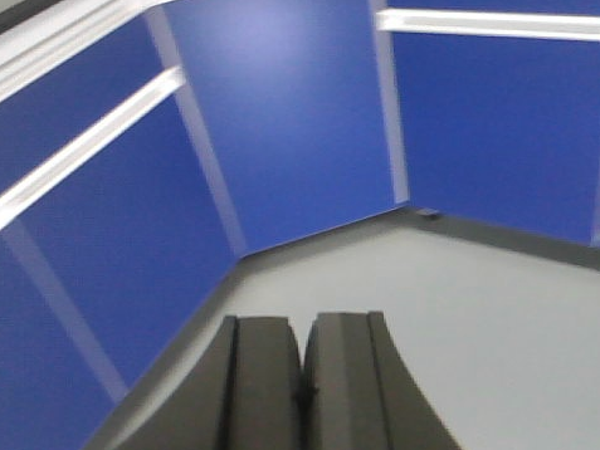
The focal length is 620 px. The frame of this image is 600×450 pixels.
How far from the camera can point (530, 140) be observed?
3.592 ft

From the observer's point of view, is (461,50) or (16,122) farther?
(461,50)

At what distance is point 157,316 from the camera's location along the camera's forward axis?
118.9 centimetres

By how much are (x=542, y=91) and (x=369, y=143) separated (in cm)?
35.9

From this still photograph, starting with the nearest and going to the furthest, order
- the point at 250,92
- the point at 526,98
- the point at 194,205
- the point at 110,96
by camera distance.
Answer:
the point at 110,96, the point at 526,98, the point at 250,92, the point at 194,205

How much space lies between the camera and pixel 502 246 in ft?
4.49

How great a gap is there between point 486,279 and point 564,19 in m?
0.57

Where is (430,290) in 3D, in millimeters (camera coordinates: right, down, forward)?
(278, 140, 1326)

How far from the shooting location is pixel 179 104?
3.609 feet

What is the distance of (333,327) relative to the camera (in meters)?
0.11

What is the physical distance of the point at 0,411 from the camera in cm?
90.6

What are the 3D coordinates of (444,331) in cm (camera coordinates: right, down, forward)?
(28.7, 21.0, 124.2)

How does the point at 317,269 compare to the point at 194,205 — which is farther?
the point at 317,269

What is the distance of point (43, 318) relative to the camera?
0.95 metres

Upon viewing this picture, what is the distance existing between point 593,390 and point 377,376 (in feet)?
3.73

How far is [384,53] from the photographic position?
1134 millimetres

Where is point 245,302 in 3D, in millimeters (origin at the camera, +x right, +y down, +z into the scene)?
(-119, 170, 1373)

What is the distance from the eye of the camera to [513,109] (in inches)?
41.99

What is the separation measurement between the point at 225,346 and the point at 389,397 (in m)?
0.03

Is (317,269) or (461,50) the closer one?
(461,50)

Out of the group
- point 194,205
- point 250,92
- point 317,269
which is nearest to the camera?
point 250,92

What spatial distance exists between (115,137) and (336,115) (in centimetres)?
42.3

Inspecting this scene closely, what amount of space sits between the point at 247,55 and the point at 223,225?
392 millimetres
